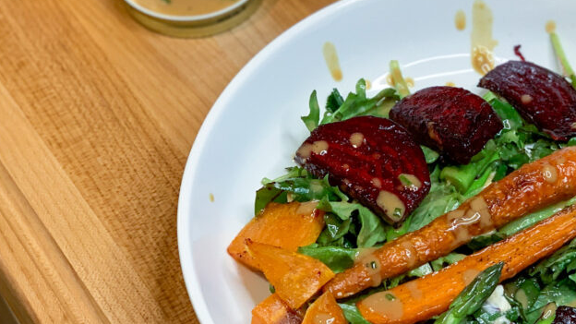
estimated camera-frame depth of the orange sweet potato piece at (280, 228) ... 55.9 cm
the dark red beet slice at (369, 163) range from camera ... 56.3 cm
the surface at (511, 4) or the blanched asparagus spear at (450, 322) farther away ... the surface at (511, 4)
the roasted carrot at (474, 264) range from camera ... 54.5 cm
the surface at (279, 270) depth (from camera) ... 54.2 cm
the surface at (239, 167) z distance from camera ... 59.1 cm
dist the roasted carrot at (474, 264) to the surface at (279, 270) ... 7.5 cm
